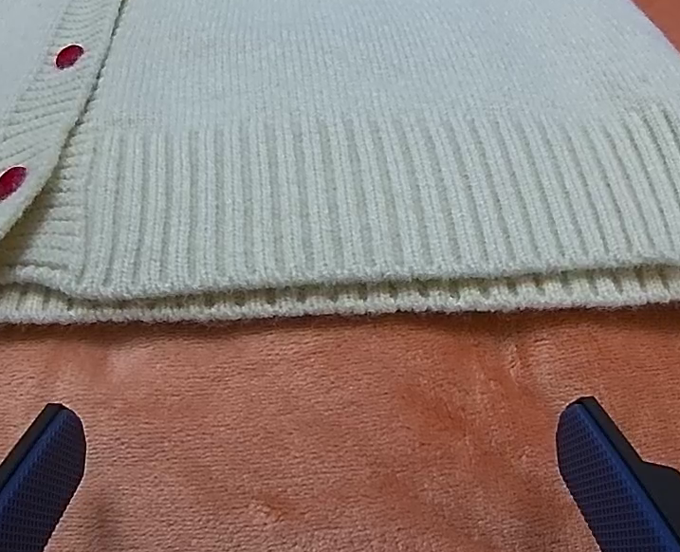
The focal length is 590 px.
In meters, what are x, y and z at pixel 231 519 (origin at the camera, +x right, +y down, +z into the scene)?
(-0.022, 0.051, 0.114)

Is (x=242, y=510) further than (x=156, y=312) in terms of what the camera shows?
No

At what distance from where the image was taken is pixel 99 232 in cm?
14.2

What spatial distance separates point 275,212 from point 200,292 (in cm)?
2.8

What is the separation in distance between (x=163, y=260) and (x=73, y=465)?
5.7 cm

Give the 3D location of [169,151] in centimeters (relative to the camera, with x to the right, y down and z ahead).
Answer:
(-4.9, -3.5, 16.0)

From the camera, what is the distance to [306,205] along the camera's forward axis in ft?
0.493

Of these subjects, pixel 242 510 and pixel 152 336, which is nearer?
pixel 242 510

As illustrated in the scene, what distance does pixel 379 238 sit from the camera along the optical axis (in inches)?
5.64

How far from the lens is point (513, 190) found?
15.1 cm

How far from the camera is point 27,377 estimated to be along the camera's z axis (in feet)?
0.435

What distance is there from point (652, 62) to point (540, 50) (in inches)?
1.64

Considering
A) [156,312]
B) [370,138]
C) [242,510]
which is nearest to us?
[242,510]

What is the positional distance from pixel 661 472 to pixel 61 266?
13.8 centimetres

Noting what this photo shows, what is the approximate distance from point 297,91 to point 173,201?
55mm

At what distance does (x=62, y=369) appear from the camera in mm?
134

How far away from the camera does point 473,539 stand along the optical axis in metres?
0.112

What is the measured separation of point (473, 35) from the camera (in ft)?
0.635

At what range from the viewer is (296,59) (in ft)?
0.612

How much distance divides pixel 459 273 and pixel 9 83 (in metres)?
0.174

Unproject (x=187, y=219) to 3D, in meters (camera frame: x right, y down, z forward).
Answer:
(-0.039, -0.014, 0.146)

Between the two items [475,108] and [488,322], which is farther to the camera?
[475,108]

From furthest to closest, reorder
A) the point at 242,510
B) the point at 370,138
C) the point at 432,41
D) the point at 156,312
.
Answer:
1. the point at 432,41
2. the point at 370,138
3. the point at 156,312
4. the point at 242,510
